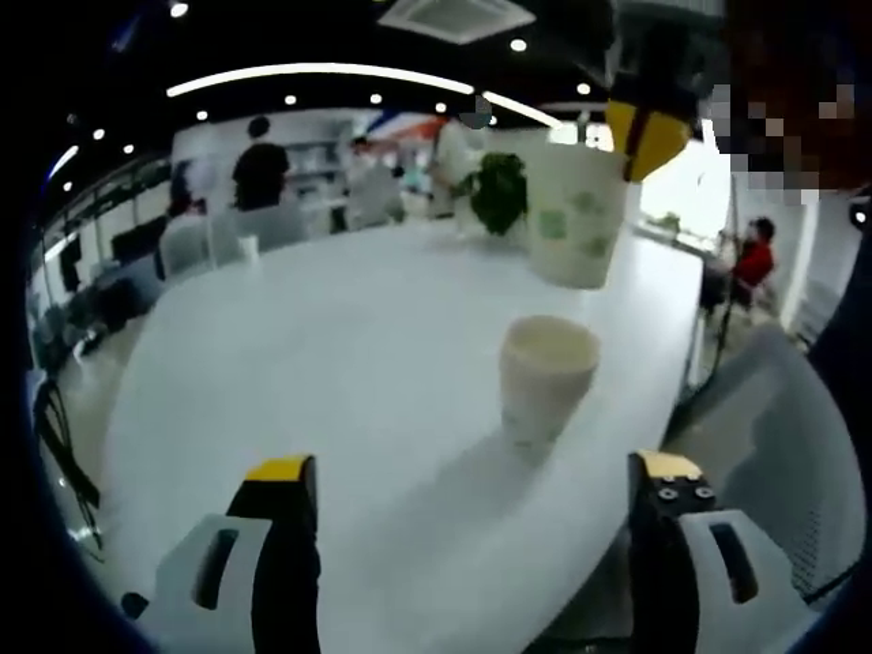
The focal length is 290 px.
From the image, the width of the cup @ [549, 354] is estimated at 62 millimetres.
